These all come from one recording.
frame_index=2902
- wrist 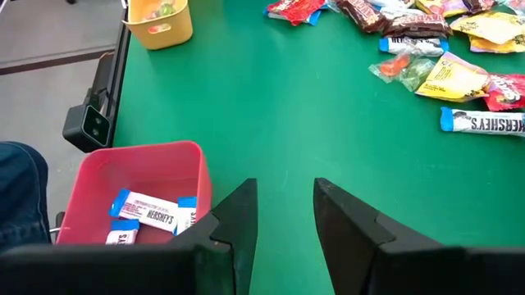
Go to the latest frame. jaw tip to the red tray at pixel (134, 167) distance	9.4in
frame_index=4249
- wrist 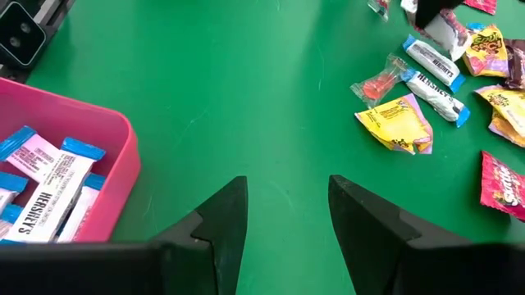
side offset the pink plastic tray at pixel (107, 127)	left: 5.2in
